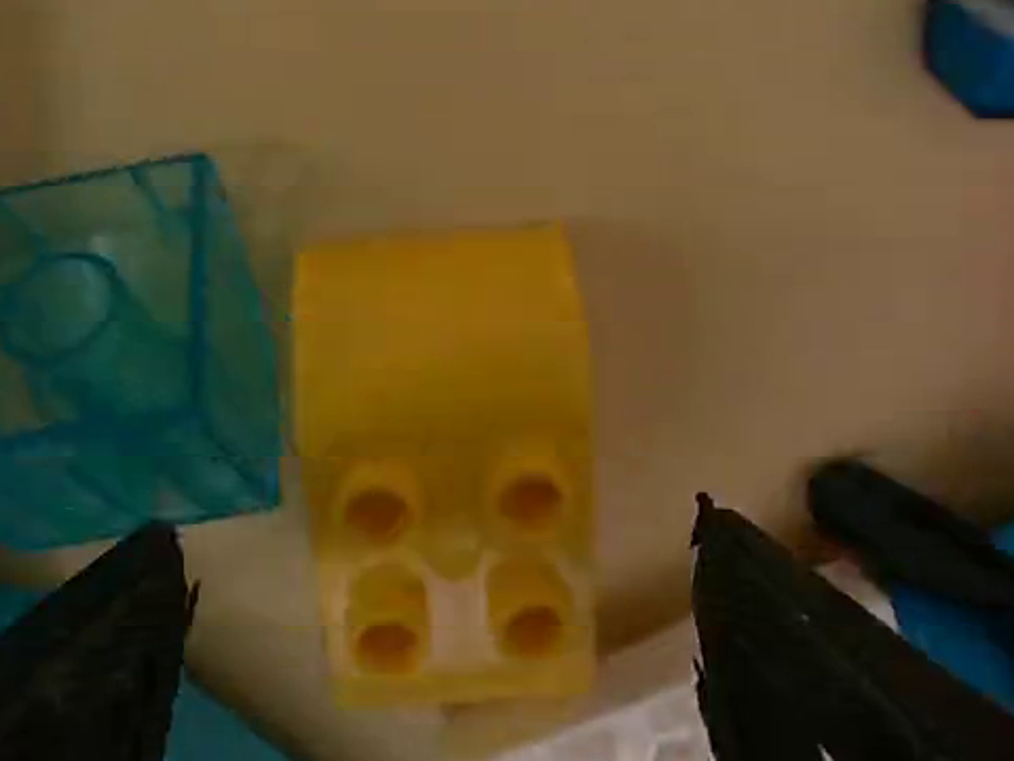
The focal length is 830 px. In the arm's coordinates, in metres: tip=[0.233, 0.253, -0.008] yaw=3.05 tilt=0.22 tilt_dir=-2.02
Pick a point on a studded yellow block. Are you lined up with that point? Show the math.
Studded yellow block: at (442, 349)
Going straight down, the gripper lands at: (442, 561)
Offset right in the image ~ 0.001 m
Offset up in the image ~ 0.025 m
Image right, in the arm's axes = (cos(yaw), sin(yaw)) = (cos(3.05), sin(3.05)) = (-0.996, 0.091)
Image up, in the arm's axes = (-sin(yaw), cos(yaw)) = (-0.091, -0.996)
Move = offset right * image right + offset up * image up = 0.001 * (-0.996, 0.091) + 0.025 * (-0.091, -0.996) = (-0.003, -0.025) m
Target = tip + move = (0.233, 0.253) + (-0.003, -0.025) = (0.230, 0.228) m
Distance to move = sqrt((-0.003)**2 + (-0.025)**2) = 0.025 m
Lined up (within 0.02 m)? 0.025 >= 0.02, so no
